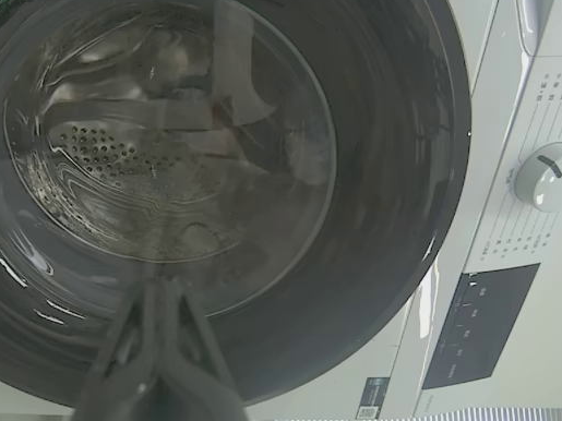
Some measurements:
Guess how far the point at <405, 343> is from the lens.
Maybe 57.0 cm.

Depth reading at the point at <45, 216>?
Close to 49.7 cm.

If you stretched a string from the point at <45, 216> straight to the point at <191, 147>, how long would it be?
approx 16.2 cm

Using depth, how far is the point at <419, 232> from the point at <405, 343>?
It comes to 16.1 cm.

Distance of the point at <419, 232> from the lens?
46.1 cm.

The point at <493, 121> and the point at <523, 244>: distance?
approx 14.0 cm

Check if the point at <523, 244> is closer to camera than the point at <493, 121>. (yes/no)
No.

